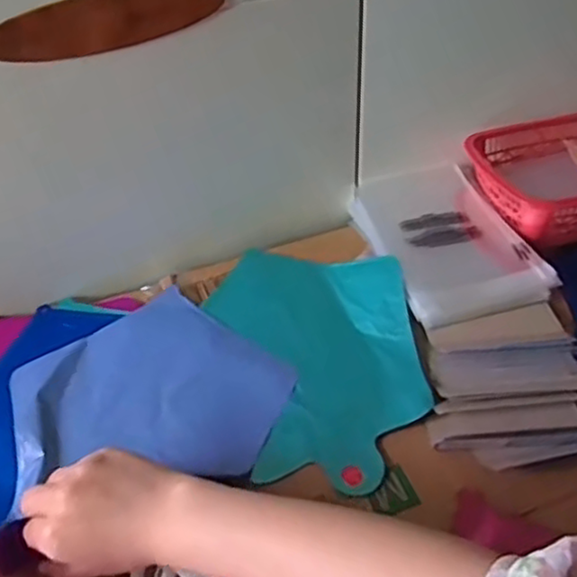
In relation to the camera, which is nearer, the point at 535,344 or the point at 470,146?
the point at 535,344

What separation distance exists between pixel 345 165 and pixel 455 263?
167mm

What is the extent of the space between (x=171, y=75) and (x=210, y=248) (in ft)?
0.646

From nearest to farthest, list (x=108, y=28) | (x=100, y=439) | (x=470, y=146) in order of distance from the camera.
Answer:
(x=108, y=28), (x=100, y=439), (x=470, y=146)

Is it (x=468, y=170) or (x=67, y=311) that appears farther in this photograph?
(x=468, y=170)

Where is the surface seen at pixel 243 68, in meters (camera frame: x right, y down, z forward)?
(-0.047, -0.230, 0.661)

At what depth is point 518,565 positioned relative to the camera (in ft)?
1.083

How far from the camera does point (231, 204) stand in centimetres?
73.3

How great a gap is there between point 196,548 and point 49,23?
0.378 metres

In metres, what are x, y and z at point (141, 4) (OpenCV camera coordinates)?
(-0.116, -0.224, 0.487)

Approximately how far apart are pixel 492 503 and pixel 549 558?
0.210m

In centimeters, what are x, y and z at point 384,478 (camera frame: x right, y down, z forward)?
(7.1, 13.6, 53.6)

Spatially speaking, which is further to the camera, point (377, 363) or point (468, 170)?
point (468, 170)

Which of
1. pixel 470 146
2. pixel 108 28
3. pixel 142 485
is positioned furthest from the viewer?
pixel 470 146

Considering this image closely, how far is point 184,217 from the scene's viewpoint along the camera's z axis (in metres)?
0.724

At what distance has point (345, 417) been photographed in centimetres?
57.3

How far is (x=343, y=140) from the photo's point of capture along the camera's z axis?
2.300ft

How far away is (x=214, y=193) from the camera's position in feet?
2.378

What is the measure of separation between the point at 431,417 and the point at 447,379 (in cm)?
4.7

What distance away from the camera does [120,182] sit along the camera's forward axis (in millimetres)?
685

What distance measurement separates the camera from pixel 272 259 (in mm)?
716

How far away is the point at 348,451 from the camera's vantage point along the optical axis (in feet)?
1.807

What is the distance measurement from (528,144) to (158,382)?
0.503 metres
